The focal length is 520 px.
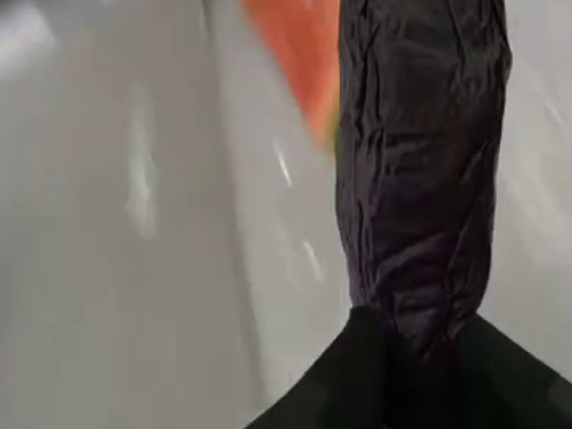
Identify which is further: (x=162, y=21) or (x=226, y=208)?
(x=162, y=21)

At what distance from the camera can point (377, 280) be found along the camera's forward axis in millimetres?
93

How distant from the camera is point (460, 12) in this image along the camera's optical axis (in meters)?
0.084

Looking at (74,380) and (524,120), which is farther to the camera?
(74,380)

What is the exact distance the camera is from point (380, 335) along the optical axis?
0.088 m

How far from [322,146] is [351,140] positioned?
0.468ft

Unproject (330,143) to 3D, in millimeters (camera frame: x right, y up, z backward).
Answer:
(21, 32, -234)

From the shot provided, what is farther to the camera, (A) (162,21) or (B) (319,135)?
(A) (162,21)

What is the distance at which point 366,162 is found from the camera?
92 millimetres

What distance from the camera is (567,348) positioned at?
0.153 metres

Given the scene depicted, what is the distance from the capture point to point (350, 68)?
93mm

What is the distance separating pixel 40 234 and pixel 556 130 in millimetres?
251

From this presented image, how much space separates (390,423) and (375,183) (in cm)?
4.3

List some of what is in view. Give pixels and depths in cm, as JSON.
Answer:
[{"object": "eggplant", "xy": [415, 324], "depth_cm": 8.9}]

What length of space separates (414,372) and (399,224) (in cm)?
2.6

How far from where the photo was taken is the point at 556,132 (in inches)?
7.51

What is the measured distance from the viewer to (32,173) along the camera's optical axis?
313 mm

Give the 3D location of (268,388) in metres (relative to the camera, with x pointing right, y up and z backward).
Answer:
(-0.006, -0.064, -0.192)
